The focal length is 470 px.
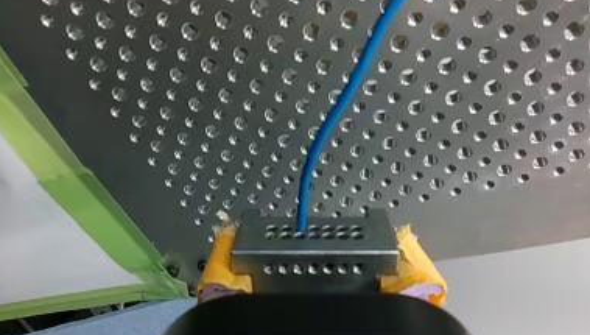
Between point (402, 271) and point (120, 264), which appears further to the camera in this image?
point (120, 264)

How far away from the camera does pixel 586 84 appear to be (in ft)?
0.801

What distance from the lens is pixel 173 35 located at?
252mm

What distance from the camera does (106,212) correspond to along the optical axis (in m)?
0.351

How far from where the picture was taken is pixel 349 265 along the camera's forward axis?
0.112m

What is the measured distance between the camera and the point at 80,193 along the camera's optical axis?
0.342m

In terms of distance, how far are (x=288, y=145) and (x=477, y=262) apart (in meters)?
0.173

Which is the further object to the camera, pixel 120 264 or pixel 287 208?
pixel 120 264

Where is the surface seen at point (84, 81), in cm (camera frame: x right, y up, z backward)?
(-12.2, 5.0, -27.7)

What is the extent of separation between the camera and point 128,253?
0.382 m

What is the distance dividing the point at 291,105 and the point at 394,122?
61mm

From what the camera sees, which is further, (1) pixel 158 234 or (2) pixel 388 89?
(1) pixel 158 234

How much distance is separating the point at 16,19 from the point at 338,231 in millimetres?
230

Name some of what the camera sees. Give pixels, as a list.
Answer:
- blue cable [340,111]

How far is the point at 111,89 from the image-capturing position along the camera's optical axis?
0.279 meters

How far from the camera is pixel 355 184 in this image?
31.0cm

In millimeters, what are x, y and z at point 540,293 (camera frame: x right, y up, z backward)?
(194, -100, -365)

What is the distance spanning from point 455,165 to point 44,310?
1.367 ft
